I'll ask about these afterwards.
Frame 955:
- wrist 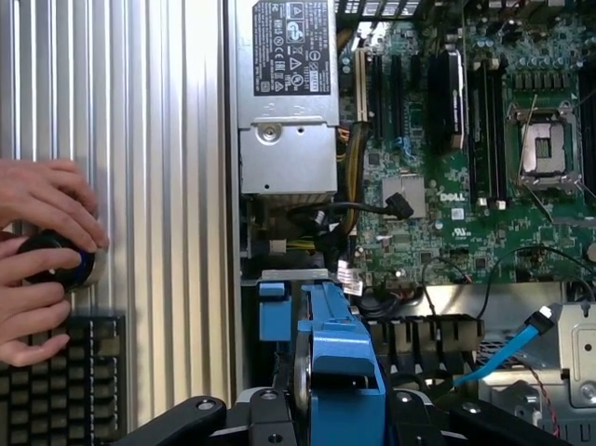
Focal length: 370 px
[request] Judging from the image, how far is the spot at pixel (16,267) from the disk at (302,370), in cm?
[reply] 32.2
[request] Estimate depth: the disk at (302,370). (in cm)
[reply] 10.9
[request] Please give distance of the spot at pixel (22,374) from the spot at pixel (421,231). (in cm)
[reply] 43.1
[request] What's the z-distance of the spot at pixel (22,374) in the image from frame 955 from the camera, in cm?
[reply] 36.2
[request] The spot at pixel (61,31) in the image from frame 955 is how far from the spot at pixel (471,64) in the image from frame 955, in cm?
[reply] 45.4
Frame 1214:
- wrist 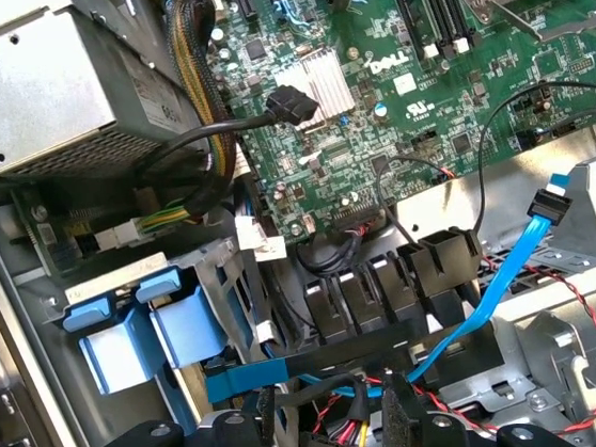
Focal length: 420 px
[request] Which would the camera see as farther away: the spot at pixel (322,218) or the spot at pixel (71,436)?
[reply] spot at pixel (322,218)
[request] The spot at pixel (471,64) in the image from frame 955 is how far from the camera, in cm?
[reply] 38.3
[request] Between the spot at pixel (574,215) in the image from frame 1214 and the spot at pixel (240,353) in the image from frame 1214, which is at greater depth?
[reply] spot at pixel (574,215) in the image from frame 1214
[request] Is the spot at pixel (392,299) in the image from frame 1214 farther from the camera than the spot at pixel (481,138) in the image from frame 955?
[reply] no
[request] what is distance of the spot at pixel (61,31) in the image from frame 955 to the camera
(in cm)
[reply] 41.1
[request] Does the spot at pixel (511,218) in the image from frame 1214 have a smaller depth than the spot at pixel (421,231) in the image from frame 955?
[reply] yes
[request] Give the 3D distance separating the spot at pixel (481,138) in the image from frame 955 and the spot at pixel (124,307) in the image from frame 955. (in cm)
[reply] 42.1
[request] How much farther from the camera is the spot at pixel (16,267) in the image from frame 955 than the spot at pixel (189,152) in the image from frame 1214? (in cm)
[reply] 4.5
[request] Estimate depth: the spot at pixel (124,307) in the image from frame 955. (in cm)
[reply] 40.1
